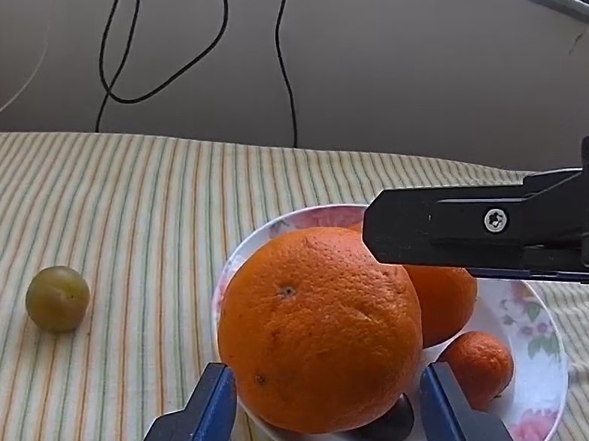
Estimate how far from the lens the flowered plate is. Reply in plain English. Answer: From where the picture was taken, the flowered plate is about 9.7 in away.
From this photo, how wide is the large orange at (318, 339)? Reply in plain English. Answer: The large orange at (318, 339) is roughly 2.6 in across.
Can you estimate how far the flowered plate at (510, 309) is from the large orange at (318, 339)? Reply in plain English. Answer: Measured point to point, the large orange at (318, 339) and the flowered plate at (510, 309) are 6.1 in apart.
